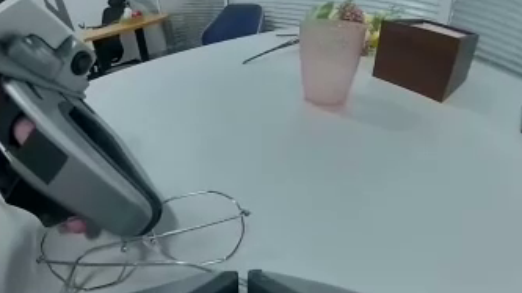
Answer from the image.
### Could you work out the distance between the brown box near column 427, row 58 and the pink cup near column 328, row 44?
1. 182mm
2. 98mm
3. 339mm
1

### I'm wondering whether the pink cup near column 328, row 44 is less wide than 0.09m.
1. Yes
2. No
1

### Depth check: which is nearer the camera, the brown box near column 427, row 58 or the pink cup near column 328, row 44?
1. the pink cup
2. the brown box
1

